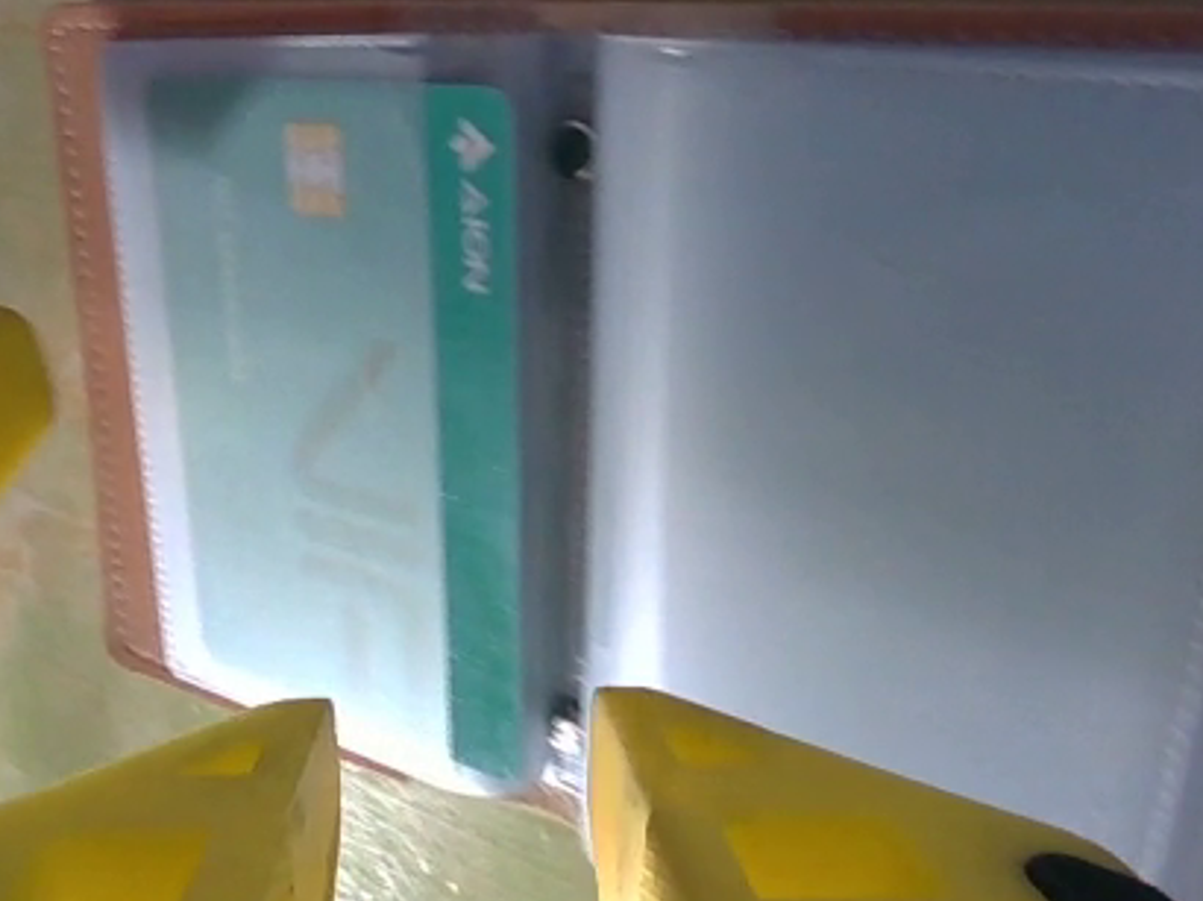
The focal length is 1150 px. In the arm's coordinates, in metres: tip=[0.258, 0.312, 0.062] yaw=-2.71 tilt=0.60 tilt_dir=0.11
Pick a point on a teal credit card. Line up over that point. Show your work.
Teal credit card: pixel (338, 242)
Spot straight below the gripper: (642, 567)
Offset right in the image ≈ -0.039 m
Offset up in the image ≈ 0.032 m
Image right, in the arm's axes = (cos(yaw), sin(yaw)) = (cos(-2.71), sin(-2.71)) = (-0.908, -0.418)
Image up, in the arm's axes = (-sin(yaw), cos(yaw)) = (0.418, -0.908)
Move = offset right * image right + offset up * image up = -0.039 * (-0.908, -0.418) + 0.032 * (0.418, -0.908) = (0.049, -0.013) m
New position = tip + move = (0.258, 0.312) + (0.049, -0.013) = (0.307, 0.299) m
Distance to move = sqrt(0.049^2 + (-0.013)^2) = 0.051 m
Lined up before moving (within 0.02 m)? 0.051 >= 0.02, so no
